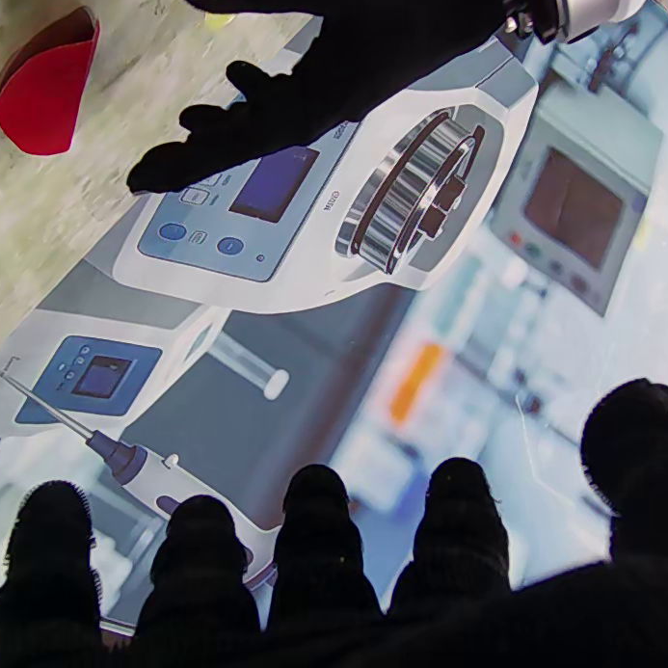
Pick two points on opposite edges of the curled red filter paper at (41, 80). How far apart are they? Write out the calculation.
True span ≈ 6.9 cm
Edges: (23, 152), (58, 19)
Span in the image = sqrt((58 - 23)^2 + (152 - 19)^2) = 138 px
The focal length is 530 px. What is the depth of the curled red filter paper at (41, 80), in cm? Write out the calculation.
Depth = focal length * true span / span in the image = 530 * 6.9 / 138 = 26.5 cm
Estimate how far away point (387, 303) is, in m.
0.687
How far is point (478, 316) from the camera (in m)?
0.725
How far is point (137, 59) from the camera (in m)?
0.345
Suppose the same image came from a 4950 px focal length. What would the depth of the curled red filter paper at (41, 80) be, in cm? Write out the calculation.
Depth = focal length * true span / span in the image = 4950 * 6.9 / 138 = 247.5 cm
